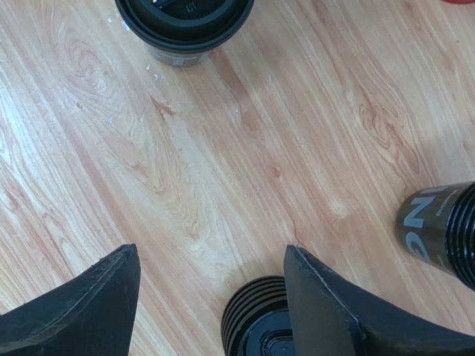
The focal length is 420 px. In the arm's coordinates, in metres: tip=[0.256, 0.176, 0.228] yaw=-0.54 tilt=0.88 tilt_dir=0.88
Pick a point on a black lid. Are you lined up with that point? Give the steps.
Black lid: pixel (258, 339)
Spot straight below the gripper: (173, 221)
Gap right in the picture ≈ 0.056 m
Gap up in the picture ≈ -0.084 m
Picture right, in the arm's axes = (cos(yaw), sin(yaw)) = (cos(-0.54), sin(-0.54)) = (0.858, -0.514)
Picture up, in the arm's axes = (-sin(yaw), cos(yaw)) = (0.514, 0.858)
Move = gap right × picture right + gap up × picture up = 0.056 × (0.858, -0.514) + (-0.084) × (0.514, 0.858) = (0.005, -0.101) m
New position = tip + move = (0.256, 0.176) + (0.005, -0.101) = (0.261, 0.075) m
Length of the move = √(0.005² + (-0.101)²) = 0.101 m
Lined up (within 0.02 m)? 0.101 ≥ 0.02, so no
